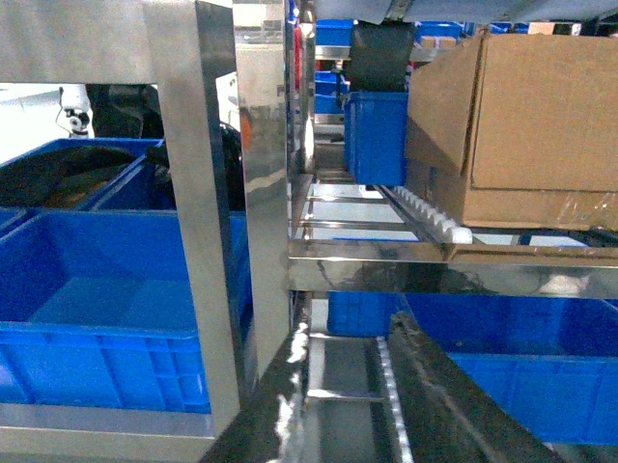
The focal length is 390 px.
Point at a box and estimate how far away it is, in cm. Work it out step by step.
Position in the image: (519, 156)
Edges: (512, 35), (512, 227)
Apparent size = 227 - 35 = 192 px
Actual size ≈ 19.6 cm
Distance from the camera = focal length · actual size / apparent size = 390 · 19.6 / 192 = 39.8 cm
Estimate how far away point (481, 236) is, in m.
0.547
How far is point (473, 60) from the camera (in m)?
0.394
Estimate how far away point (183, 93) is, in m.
0.295
